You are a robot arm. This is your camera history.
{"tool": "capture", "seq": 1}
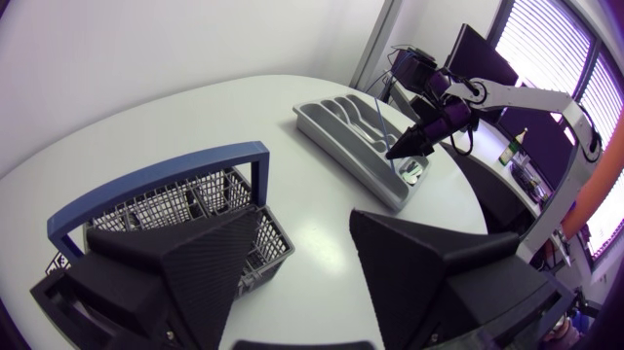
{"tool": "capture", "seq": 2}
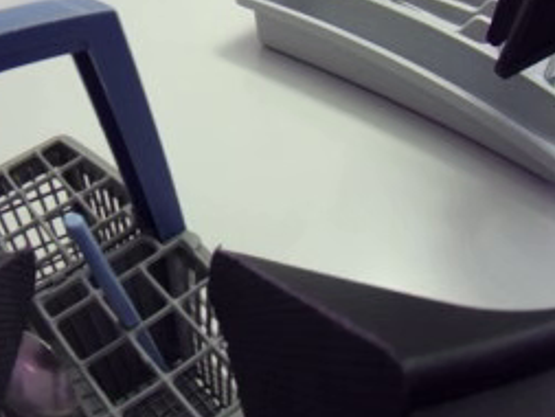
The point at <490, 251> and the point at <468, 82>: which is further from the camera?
The point at <468, 82>.

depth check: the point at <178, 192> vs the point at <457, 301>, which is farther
The point at <178, 192>.

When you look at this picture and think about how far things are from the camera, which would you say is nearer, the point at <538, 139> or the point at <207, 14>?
The point at <538, 139>.

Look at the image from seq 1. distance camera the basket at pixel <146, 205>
~20.3 centimeters.

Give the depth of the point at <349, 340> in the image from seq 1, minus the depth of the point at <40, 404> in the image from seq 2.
12.3 centimeters.

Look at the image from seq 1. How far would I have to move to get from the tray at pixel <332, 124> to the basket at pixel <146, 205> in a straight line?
~47.8 centimeters.

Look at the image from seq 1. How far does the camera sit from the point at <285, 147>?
~51.5 centimeters.

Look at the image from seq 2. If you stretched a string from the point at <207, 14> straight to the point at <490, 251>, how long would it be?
~40.3 centimeters.

